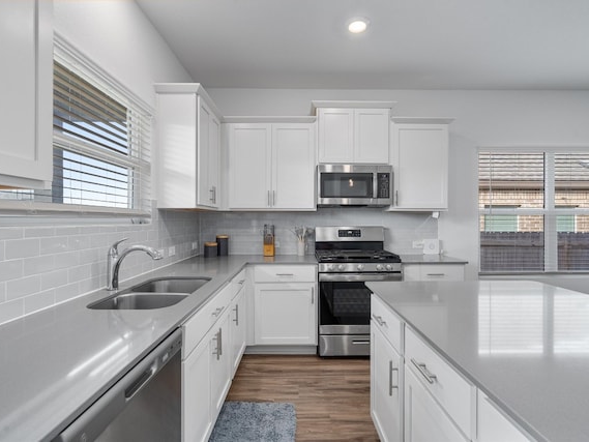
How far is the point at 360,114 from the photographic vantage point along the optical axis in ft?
10.9

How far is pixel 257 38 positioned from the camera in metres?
2.72

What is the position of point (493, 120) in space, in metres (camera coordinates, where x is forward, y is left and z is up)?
(3.76, -2.22, 1.12)

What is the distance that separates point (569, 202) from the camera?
3.80 m

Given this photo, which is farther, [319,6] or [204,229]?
[204,229]

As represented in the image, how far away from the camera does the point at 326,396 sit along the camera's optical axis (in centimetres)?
241

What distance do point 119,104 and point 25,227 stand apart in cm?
113

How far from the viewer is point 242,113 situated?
12.2 feet

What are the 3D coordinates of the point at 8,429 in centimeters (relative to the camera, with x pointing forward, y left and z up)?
(62, 52, -38)

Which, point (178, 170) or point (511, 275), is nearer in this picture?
point (178, 170)

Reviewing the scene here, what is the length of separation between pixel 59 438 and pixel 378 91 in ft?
12.6

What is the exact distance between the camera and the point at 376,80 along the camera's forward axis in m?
3.49

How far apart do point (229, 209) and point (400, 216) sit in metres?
1.86

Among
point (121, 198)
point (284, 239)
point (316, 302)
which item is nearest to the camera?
point (121, 198)

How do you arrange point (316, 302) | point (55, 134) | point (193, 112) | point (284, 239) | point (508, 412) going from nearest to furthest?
1. point (508, 412)
2. point (55, 134)
3. point (193, 112)
4. point (316, 302)
5. point (284, 239)

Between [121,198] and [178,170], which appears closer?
[121,198]

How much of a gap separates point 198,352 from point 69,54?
5.04 ft

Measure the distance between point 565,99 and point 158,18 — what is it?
4218 millimetres

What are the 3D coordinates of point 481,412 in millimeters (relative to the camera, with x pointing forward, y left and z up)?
(810, -450, -460)

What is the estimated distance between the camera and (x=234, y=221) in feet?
12.2

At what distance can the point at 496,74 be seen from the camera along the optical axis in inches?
132

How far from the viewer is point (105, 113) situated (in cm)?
199

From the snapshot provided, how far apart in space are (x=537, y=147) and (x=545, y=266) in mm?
1341
